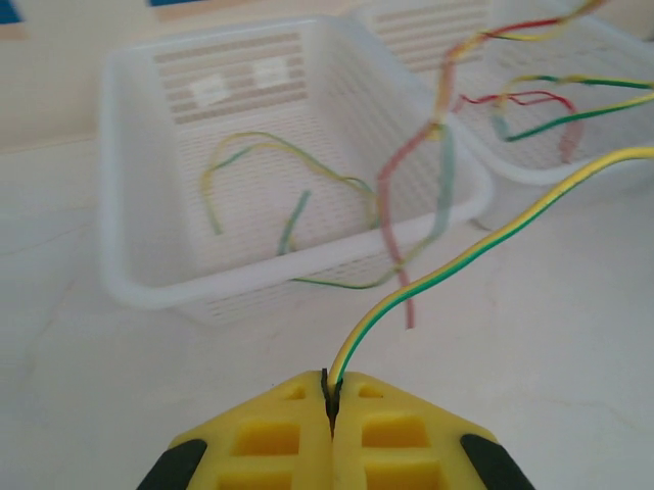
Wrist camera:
> Tell me if point <181, 35> is farther away than point <299, 400>. (Y/N)
Y
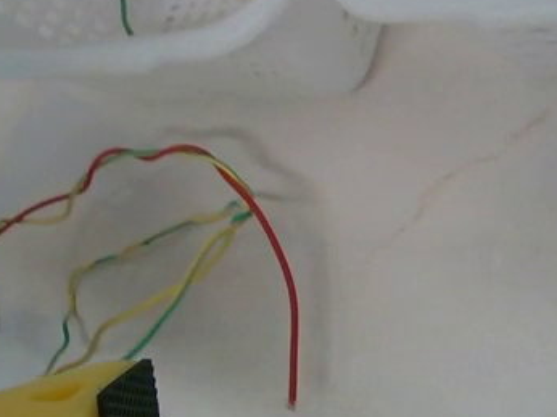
> Tell me if point <379, 18> is farther away than point <73, 49>. (Y/N)
N
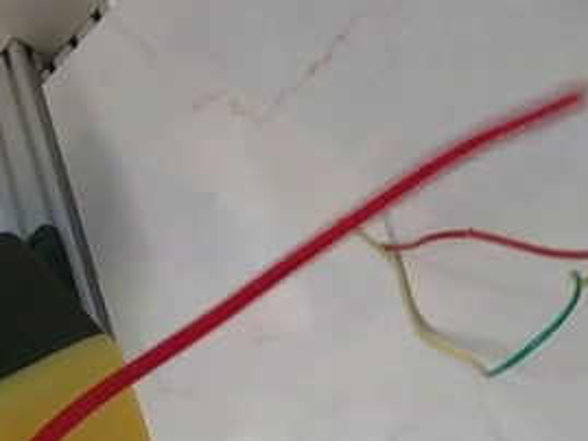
> Tell me if point <350, 158> is farther away than point <51, 7>. (Y/N)
N
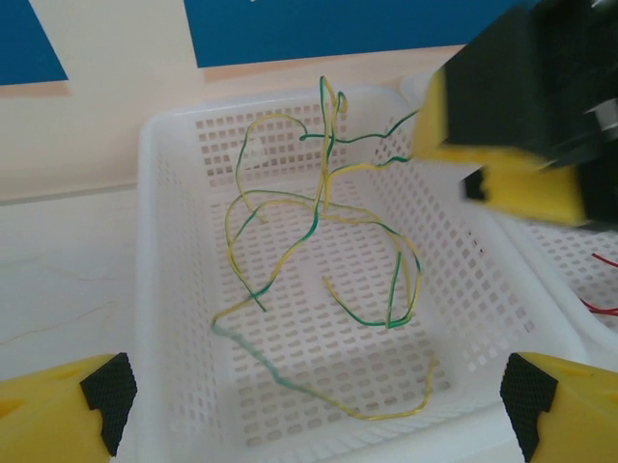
> Tell me if point <164, 366> is farther away than point <304, 357>. (Y/N)
N
